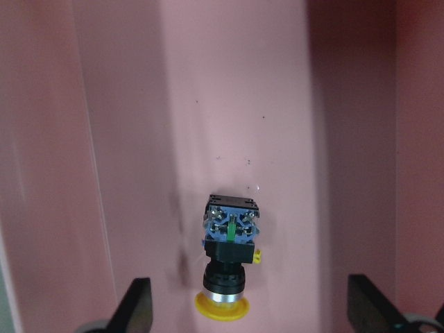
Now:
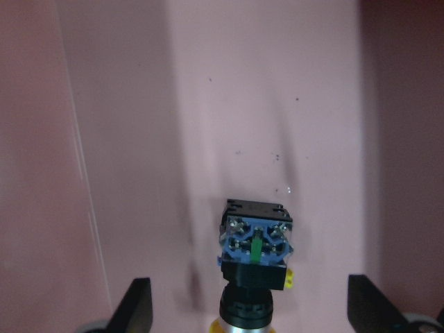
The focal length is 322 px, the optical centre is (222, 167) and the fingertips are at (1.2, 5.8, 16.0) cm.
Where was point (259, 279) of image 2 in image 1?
[234, 255]
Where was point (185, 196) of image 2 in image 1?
[176, 193]
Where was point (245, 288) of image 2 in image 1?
[223, 263]
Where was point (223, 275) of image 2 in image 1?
[206, 252]
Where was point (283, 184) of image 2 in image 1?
[253, 182]
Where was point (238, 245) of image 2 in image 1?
[218, 229]
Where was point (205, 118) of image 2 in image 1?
[192, 131]
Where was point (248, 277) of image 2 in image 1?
[224, 254]
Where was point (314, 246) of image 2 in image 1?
[278, 232]
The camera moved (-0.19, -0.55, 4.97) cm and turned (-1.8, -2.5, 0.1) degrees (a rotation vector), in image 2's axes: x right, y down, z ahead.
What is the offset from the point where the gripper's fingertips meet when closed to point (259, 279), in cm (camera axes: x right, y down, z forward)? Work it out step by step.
Match in image 1: (234, 255)
Lens distortion: small
With the camera's turn undone = (234, 255) rotated by (1.8, 2.5, -0.1) degrees = (248, 244)
Shift in y = 244 - 279 = -35 px
Pixels from centre = 244 - 167 = 77 px
Depth = (focal length * move down - pixels from centre * move ahead) / shift = (322 * (-0.55) - 77 * 4.97) / (-35) = (-177.1 - 382.69) / (-35) = -559.79 / (-35) = 16.0 cm
Right of the camera = (x - centre x) * depth / focal length = (259 - 222) * 16.0 / 322 = 1.8 cm
Down from the camera = (y - centre y) * depth / focal length = (279 - 167) * 16.0 / 322 = 5.6 cm
From the fingertips = (right, down, depth) - fingertips = (1.8, 5.6, 16.0) - (1.2, 5.8, 16.0) = (0.6, -0.2, 0.0) cm
Between the fingers? yes
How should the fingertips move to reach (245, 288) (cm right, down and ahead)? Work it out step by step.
Match in image 1: (223, 263)
Lens distortion: small
With the camera's turn undone = (223, 263) rotated by (1.8, 2.5, -0.1) degrees = (237, 252)
Shift in y = 252 - 288 = -36 px
Pixels from centre = 252 - 167 = 85 px
Depth = (focal length * move down - pixels from centre * move ahead) / shift = (322 * (-0.55) - 85 * 4.97) / (-36) = (-177.1 - 422.45) / (-36) = -599.55 / (-36) = 16.7 cm
Right of the camera = (x - centre x) * depth / focal length = (245 - 222) * 16.7 / 322 = 1.2 cm
Down from the camera = (y - centre y) * depth / focal length = (288 - 167) * 16.7 / 322 = 6.3 cm
From the fingertips = (right, down, depth) - fingertips = (1.2, 6.3, 16.7) - (1.2, 5.8, 16.0) = (0.0, 0.5, 0.7) cm
Between the fingers? maybe
